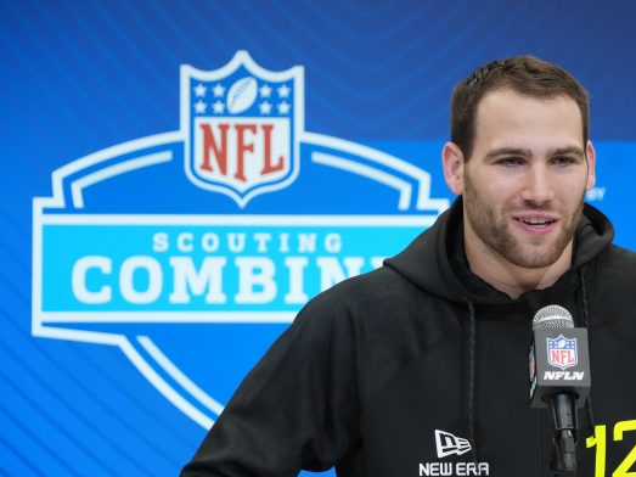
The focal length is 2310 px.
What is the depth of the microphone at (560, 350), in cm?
244.5
